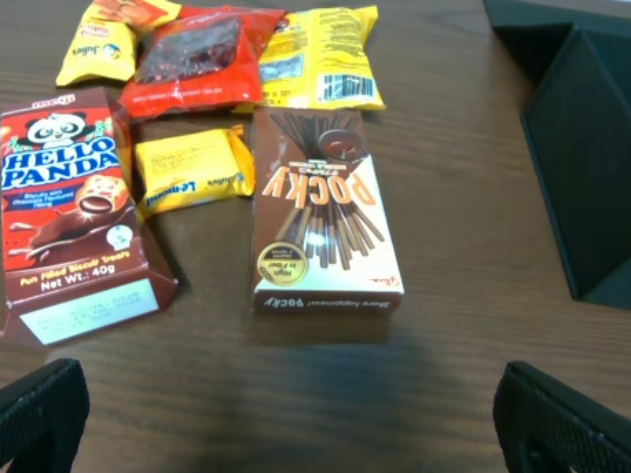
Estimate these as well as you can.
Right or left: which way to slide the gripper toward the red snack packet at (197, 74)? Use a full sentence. The red snack packet at (197, 74) is positioned to the gripper's left.
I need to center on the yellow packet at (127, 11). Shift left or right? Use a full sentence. The lateral correction needed for the yellow packet at (127, 11) is to the left.
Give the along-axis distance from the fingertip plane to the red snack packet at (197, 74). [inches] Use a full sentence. To be level with the red snack packet at (197, 74), the gripper must still advance 9.9 inches.
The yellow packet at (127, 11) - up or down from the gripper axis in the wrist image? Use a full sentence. For the fingers to point right at the yellow packet at (127, 11), the wrist-cam view says move up.
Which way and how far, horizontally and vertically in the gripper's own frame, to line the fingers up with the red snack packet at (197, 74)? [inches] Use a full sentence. In gripper coordinates, pointing the fingers straight at the red snack packet at (197, 74) calls for a shift of 2.5 inches left and 1.2 inches up.
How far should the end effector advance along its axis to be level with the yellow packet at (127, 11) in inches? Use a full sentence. Along where the gripper points, the separation between its tips and the yellow packet at (127, 11) is 13.1 inches.
